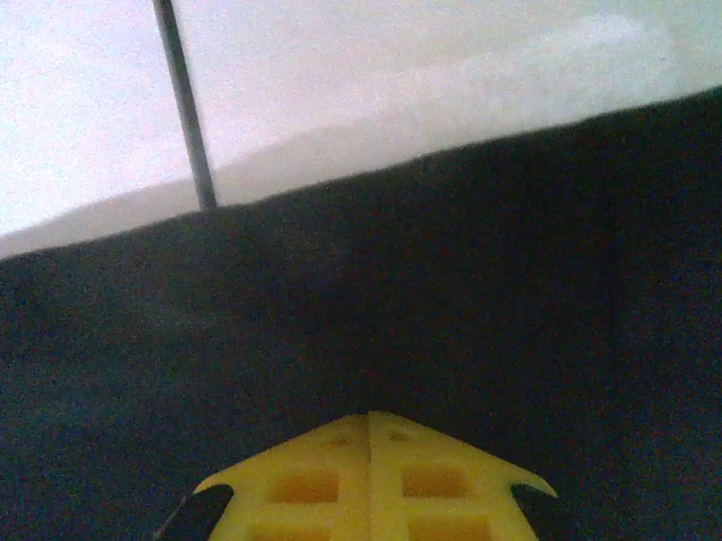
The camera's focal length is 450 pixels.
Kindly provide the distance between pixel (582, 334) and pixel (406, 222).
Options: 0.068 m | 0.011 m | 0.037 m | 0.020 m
0.037 m
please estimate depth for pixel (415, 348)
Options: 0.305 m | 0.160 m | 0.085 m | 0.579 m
0.085 m
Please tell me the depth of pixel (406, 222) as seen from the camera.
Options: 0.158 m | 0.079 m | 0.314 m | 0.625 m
0.079 m
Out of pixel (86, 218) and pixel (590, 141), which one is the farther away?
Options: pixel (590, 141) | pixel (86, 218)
pixel (86, 218)
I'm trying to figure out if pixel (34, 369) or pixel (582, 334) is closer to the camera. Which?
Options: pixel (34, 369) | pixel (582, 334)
pixel (582, 334)
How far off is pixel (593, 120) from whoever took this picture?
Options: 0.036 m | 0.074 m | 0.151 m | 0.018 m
0.074 m
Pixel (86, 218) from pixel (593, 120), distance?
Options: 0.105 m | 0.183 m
0.105 m
